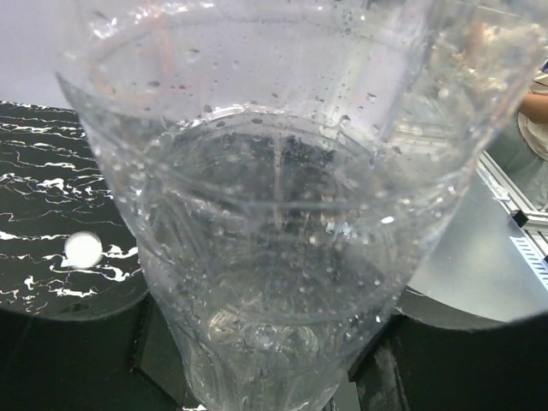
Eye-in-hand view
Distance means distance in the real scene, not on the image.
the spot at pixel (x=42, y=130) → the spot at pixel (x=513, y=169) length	1.112m.
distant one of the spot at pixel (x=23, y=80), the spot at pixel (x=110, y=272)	The spot at pixel (x=23, y=80).
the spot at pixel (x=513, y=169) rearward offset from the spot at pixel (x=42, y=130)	0.174m.
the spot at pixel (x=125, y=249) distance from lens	0.495m.
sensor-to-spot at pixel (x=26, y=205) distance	0.528m.
